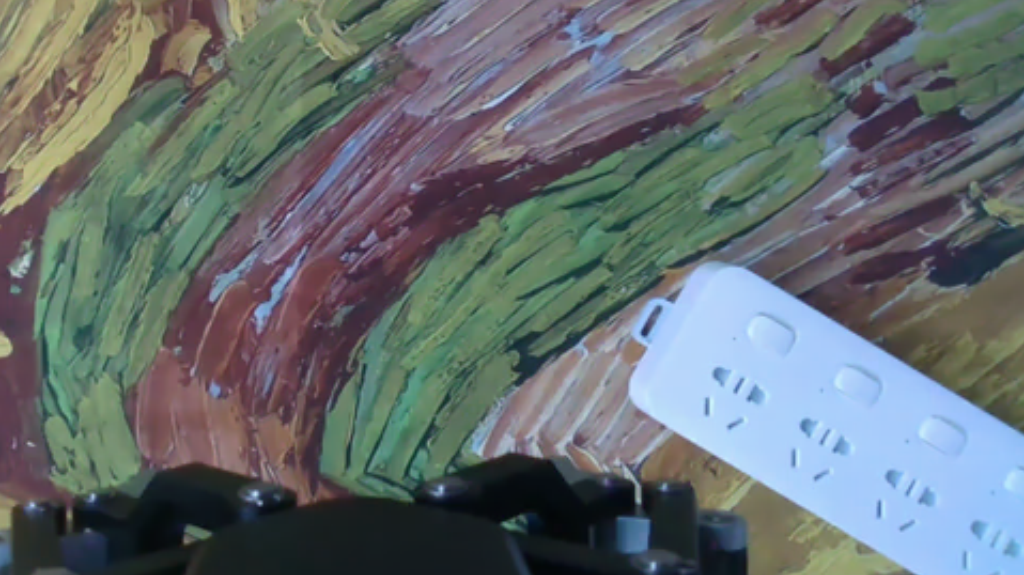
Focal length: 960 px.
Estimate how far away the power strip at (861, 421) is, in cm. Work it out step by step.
Actual size ≈ 6.9 cm
Edge pixels: (810, 509), (897, 362)
Size in the image = √((897 − 810)² + (509 − 362)²) = 171 px
Distance from the camera = focal length × actual size ÷ size in the image = 960 × 6.9 ÷ 171 = 38.7 cm
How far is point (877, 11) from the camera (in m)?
0.423
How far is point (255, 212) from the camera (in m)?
0.415
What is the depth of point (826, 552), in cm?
42.2
